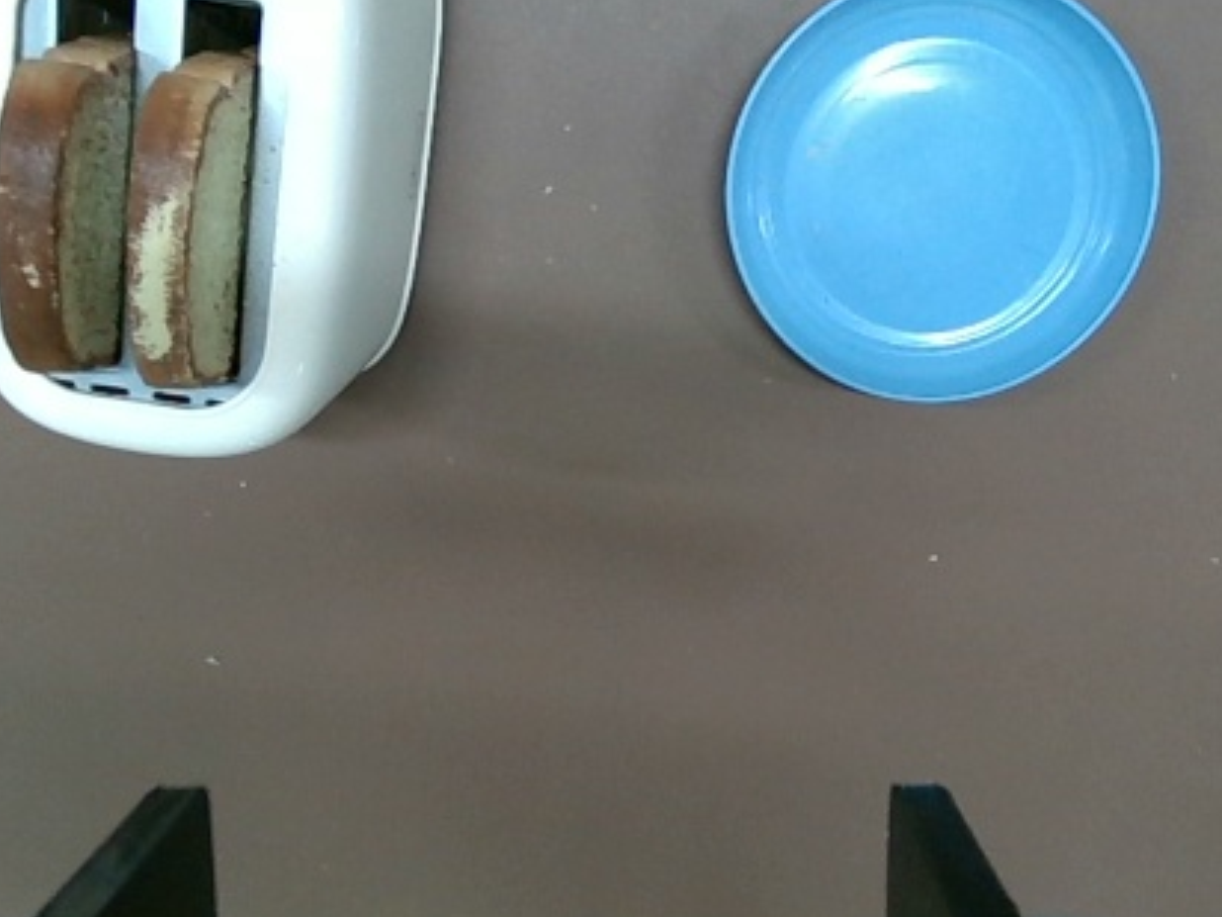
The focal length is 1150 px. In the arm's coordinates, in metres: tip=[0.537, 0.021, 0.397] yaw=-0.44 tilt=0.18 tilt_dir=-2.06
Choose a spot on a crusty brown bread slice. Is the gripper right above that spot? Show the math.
Crusty brown bread slice: at (60, 176)
Going straight down, the gripper lands at: (612, 278)
Error right in the image ≈ -0.156 m
Error up in the image ≈ 0.073 m
Image right, in the arm's axes = (cos(yaw), sin(yaw)) = (cos(-0.44), sin(-0.44)) = (0.905, -0.426)
Image up, in the arm's axes = (-sin(yaw), cos(yaw)) = (0.426, 0.905)
Move = error right × image right + error up × image up = -0.156 × (0.905, -0.426) + 0.073 × (0.426, 0.905) = (-0.110, 0.133) m
New position = tip + move = (0.537, 0.021) + (-0.110, 0.133) = (0.427, 0.154) m
Distance to move = √((-0.110)² + 0.133²) = 0.173 m
Lined up (within 0.02 m)? 0.173 ≥ 0.02, so no
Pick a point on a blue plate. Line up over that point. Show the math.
Blue plate: at (944, 155)
Going straight down, the gripper lands at: (612, 278)
Error right in the image ≈ 0.156 m
Error up in the image ≈ 0.056 m
Image right, in the arm's axes = (cos(yaw), sin(yaw)) = (cos(-0.44), sin(-0.44)) = (0.905, -0.426)
Image up, in the arm's axes = (-sin(yaw), cos(yaw)) = (0.426, 0.905)
Move = error right × image right + error up × image up = 0.156 × (0.905, -0.426) + 0.056 × (0.426, 0.905) = (0.165, -0.016) m
New position = tip + move = (0.537, 0.021) + (0.165, -0.016) = (0.702, 0.005) m
Distance to move = √(0.165² + (-0.016)²) = 0.166 m
Lined up before the move (within 0.02 m)? 0.166 ≥ 0.02, so no
